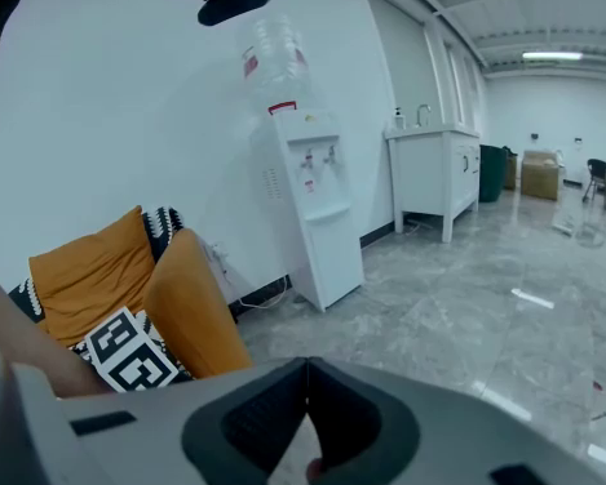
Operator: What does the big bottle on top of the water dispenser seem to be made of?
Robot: It seems to be made of clear plastic.
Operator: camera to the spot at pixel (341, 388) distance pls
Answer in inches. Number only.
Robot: 2.7
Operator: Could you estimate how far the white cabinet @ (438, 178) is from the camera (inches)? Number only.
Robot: 43.2
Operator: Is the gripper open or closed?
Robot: It looks closed or nearly closed.
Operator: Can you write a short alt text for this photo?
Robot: A wide-angle view from a gripper shows an orange chair with a cushion, a white water dispenser and a sink cabinet in a room with a shiny grey floor.
